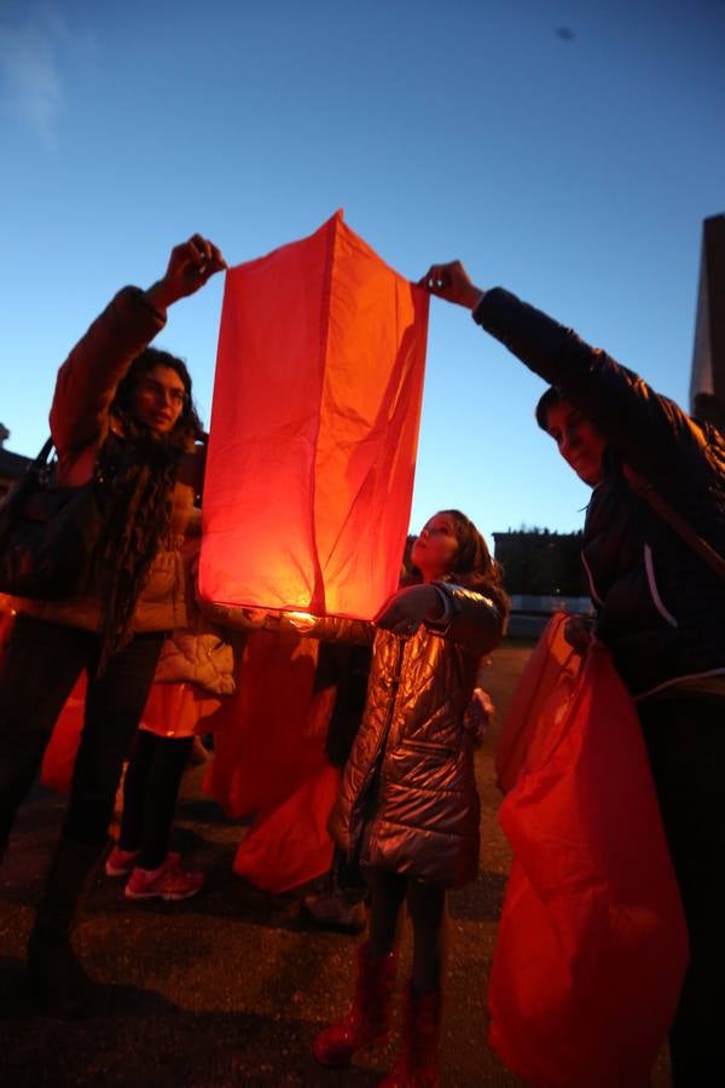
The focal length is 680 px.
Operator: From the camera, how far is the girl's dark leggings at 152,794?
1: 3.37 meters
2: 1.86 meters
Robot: 2: 1.86 meters
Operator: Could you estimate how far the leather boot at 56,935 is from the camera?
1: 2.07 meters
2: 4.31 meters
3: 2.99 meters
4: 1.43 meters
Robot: 4: 1.43 meters
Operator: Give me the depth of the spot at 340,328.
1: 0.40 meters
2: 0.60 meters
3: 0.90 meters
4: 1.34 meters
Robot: 4: 1.34 meters
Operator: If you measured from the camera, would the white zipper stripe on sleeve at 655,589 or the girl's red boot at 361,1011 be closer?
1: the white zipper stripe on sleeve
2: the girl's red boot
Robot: 1: the white zipper stripe on sleeve
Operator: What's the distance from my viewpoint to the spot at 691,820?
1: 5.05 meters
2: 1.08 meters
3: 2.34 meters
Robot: 2: 1.08 meters
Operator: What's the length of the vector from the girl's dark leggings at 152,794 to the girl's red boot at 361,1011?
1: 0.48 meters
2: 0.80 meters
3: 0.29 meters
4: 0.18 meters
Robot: 2: 0.80 meters
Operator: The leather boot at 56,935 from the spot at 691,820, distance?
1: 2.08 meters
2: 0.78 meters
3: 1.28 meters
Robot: 3: 1.28 meters
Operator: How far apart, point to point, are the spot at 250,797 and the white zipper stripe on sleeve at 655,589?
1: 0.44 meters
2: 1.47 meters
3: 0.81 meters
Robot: 2: 1.47 meters
